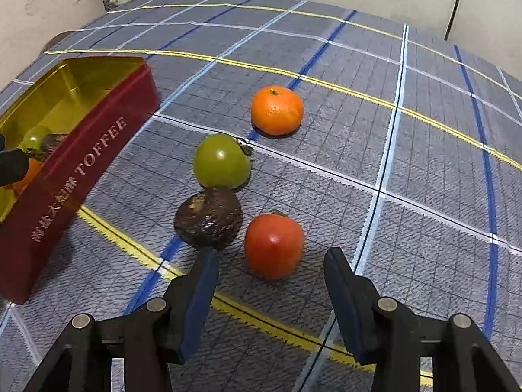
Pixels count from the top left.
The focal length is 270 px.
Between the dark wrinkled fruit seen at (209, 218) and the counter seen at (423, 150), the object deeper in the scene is the counter.
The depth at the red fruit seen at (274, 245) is 125 mm.
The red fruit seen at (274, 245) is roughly 30 mm across.
